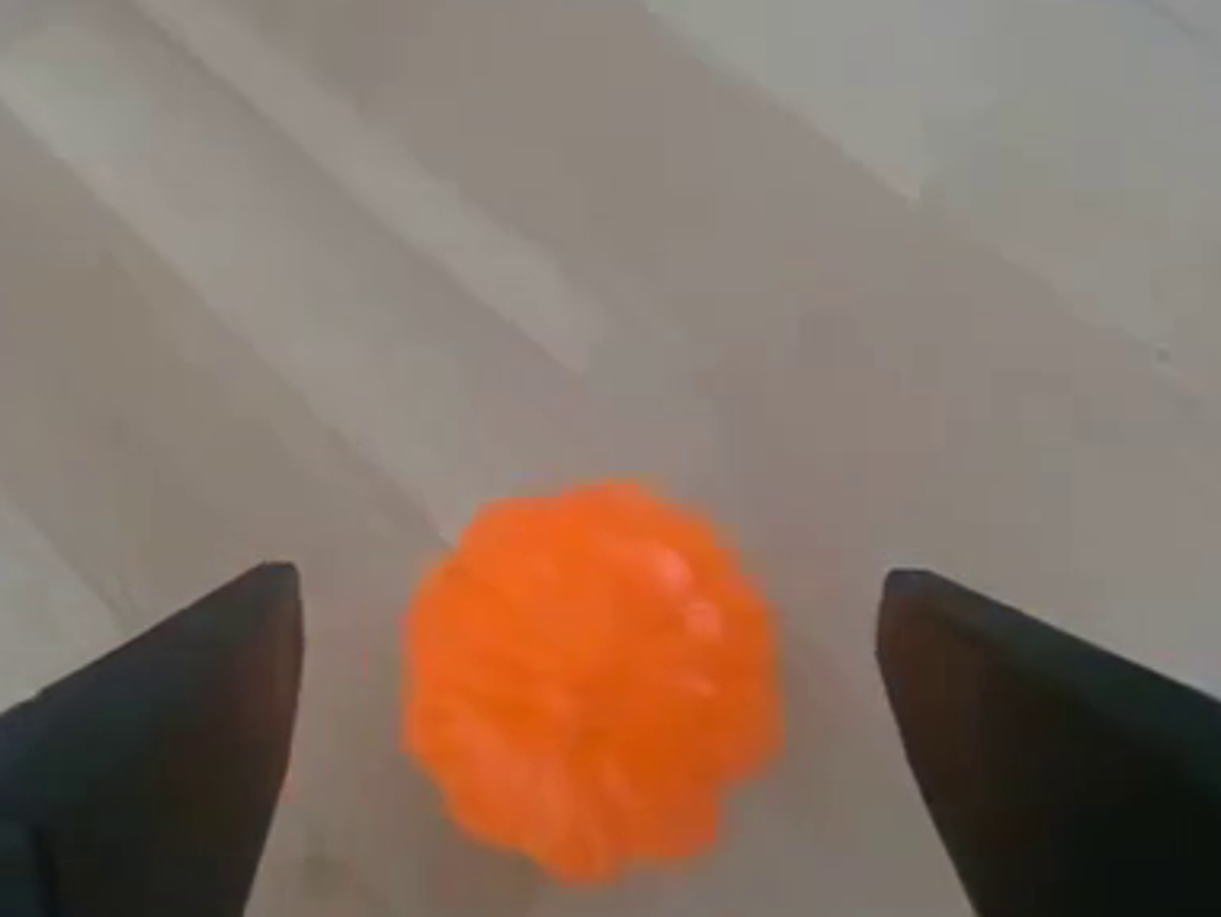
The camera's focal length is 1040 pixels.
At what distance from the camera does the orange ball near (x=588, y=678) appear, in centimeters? roughly 13.2 centimeters
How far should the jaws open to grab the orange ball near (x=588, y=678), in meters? roughly 0.051 meters
